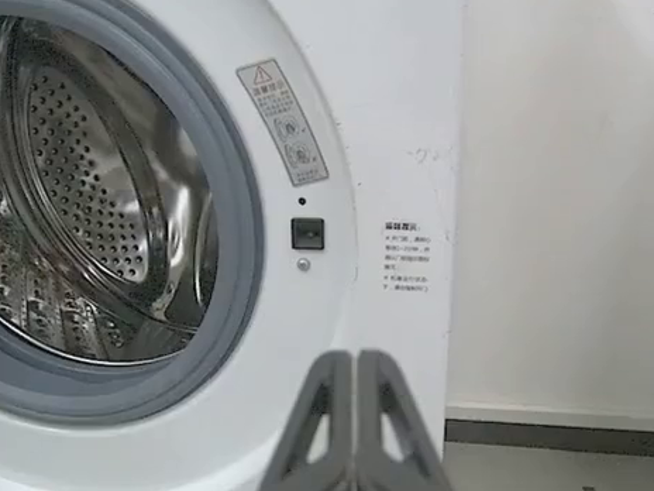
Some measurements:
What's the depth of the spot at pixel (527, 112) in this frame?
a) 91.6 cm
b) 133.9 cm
a
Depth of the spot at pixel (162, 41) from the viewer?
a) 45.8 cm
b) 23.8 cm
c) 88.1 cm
a
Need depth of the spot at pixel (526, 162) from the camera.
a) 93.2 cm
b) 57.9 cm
a
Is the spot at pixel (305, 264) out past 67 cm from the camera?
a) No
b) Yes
a
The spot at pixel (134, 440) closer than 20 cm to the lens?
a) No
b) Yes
a
